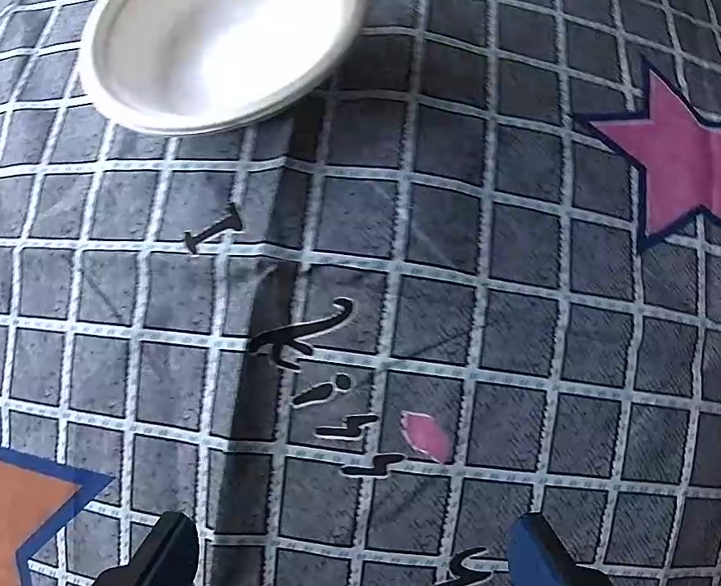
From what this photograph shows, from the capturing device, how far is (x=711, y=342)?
20.0cm

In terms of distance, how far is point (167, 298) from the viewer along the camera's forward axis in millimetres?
207

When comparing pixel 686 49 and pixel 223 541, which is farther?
pixel 686 49

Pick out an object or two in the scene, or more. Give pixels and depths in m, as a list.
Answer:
- white plate (216, 64): 0.224 m

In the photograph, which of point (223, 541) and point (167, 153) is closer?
point (223, 541)

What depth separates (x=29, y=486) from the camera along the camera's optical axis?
19.3 cm

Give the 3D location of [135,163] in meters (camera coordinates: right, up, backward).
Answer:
(-0.105, 0.065, -0.218)

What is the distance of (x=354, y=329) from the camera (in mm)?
205

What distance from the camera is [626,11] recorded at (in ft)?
0.772

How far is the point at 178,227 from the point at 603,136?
203mm

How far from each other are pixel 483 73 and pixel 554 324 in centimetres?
12.4

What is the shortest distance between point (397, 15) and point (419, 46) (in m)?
0.023

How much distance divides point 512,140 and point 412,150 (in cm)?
4.7

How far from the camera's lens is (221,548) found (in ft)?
0.611

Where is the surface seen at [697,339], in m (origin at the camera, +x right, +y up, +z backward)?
(0.160, -0.015, -0.202)

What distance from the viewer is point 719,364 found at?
198 millimetres

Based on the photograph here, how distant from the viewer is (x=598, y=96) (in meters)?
0.225
